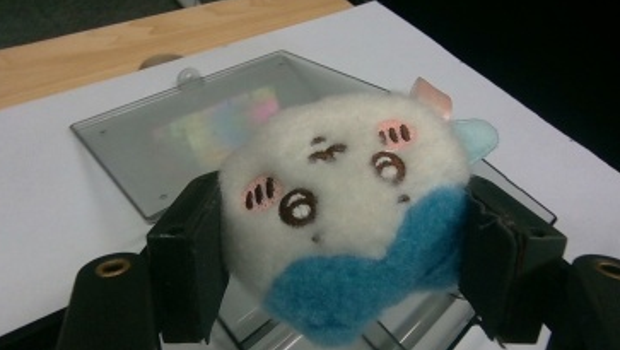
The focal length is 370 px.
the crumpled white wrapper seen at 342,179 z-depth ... Not in the image
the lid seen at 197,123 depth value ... 0.27 m
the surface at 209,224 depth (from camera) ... 0.08 m
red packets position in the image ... Not in this picture
